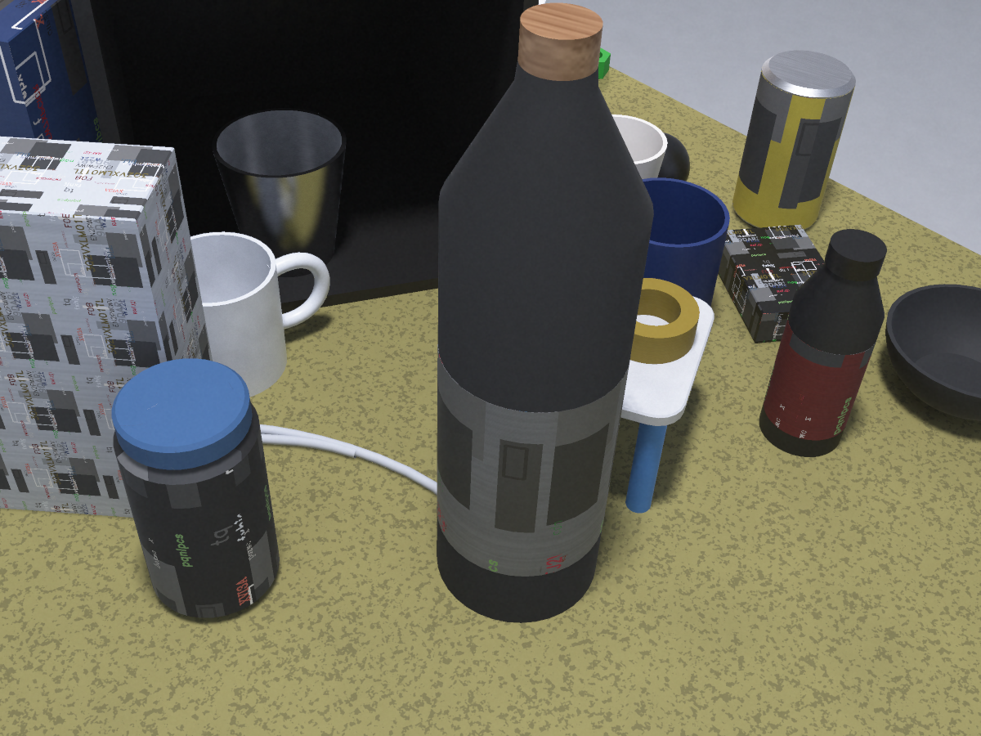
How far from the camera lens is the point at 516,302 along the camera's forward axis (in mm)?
434

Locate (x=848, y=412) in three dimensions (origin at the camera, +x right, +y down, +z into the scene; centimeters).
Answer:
(21.4, 2.7, 65.9)

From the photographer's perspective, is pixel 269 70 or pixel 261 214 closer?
pixel 261 214

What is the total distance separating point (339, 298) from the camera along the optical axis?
2.494 feet

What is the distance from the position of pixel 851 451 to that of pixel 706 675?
19.4 cm

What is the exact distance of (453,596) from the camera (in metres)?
0.588

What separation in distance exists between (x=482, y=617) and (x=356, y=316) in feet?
0.843

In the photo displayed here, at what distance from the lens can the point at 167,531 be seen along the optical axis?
51.9cm

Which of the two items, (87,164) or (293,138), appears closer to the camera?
(87,164)

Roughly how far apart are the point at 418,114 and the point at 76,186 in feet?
1.573

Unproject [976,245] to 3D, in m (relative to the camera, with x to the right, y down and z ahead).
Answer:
(0.910, -0.229, 2.069)

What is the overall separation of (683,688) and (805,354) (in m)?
0.201

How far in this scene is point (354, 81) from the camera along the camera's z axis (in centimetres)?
97.7

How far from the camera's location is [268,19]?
920 millimetres

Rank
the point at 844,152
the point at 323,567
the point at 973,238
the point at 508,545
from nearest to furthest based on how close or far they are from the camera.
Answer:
1. the point at 508,545
2. the point at 323,567
3. the point at 973,238
4. the point at 844,152

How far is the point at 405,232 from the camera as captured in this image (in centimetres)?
81.2

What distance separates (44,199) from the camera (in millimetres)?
488
